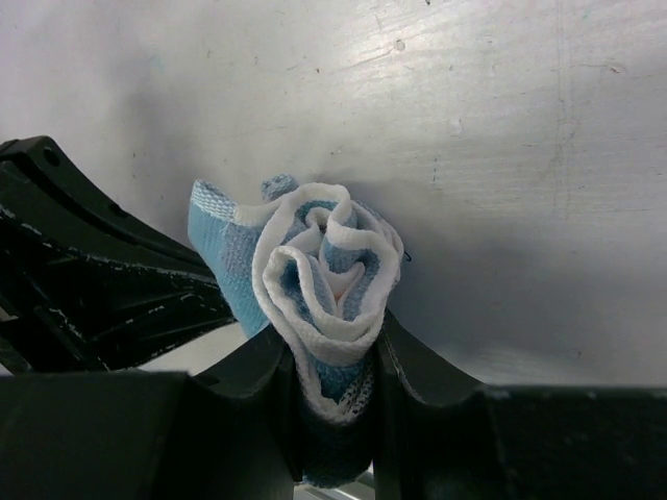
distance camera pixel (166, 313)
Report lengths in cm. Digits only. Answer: 18.9
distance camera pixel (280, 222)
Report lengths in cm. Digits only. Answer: 12.4
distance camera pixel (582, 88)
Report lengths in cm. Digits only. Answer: 10.2
